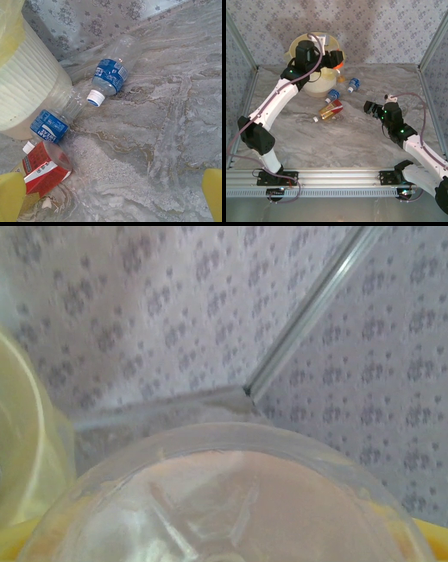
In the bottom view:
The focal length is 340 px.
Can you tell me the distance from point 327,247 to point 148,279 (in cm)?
36.4

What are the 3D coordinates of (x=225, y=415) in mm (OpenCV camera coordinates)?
(2, 46, 733)

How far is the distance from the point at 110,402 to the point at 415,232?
1.988 ft

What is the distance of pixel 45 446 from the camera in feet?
0.592

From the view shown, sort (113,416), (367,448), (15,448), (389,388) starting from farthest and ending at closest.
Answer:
(367,448)
(389,388)
(113,416)
(15,448)

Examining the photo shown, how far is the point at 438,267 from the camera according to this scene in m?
0.560

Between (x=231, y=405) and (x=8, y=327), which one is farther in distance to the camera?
(x=231, y=405)

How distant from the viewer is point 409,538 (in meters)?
0.065

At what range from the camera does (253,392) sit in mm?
867

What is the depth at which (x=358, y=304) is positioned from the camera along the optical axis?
0.664 meters

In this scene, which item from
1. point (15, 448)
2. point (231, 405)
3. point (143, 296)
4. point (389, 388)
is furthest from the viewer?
point (231, 405)

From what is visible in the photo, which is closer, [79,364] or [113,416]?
[79,364]

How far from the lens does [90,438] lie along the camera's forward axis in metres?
0.544

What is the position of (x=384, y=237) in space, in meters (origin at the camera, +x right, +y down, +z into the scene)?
(0.294, -0.286, 0.611)

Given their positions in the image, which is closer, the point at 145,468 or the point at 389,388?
the point at 145,468

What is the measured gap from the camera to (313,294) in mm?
703

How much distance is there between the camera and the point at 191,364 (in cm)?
65.7

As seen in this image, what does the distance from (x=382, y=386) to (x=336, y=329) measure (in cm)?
15.0

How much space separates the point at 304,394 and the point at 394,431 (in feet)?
0.688

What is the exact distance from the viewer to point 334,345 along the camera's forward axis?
715 mm

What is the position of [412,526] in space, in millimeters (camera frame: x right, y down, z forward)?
(35, 25, 63)

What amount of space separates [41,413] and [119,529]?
0.158 metres

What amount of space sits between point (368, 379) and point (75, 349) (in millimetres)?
537
